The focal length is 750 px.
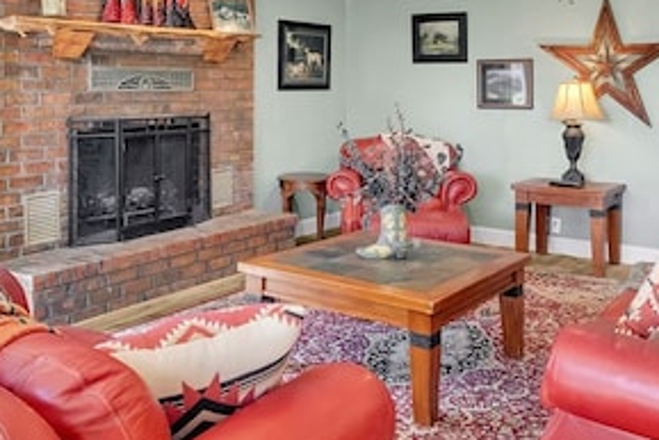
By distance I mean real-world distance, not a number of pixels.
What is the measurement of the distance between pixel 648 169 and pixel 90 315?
391 centimetres

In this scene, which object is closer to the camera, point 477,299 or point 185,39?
point 477,299

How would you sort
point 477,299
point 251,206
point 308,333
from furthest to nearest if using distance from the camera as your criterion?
point 251,206 → point 308,333 → point 477,299

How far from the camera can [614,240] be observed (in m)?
5.38

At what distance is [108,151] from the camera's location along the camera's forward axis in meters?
4.63

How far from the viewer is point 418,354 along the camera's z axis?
282cm

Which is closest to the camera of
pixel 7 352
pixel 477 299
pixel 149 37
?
pixel 7 352

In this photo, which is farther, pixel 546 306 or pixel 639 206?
pixel 639 206

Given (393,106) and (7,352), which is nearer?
(7,352)

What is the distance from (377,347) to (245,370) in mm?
2217

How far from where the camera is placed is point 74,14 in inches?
170

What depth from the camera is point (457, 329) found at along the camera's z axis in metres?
3.89

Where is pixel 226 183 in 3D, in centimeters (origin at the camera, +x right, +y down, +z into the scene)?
(-75, -28, 553)

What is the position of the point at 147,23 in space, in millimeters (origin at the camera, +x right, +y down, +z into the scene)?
(-1166, -1261, 4691)

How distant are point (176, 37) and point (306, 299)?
2501mm

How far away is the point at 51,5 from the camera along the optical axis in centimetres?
410

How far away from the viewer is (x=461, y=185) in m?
5.07

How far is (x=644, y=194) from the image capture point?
213 inches

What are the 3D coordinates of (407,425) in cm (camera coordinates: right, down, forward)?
(29, 75, 287)

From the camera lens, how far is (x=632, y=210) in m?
5.49

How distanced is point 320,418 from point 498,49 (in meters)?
4.93

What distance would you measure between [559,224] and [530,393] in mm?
2874

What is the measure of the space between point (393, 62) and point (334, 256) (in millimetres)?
3454
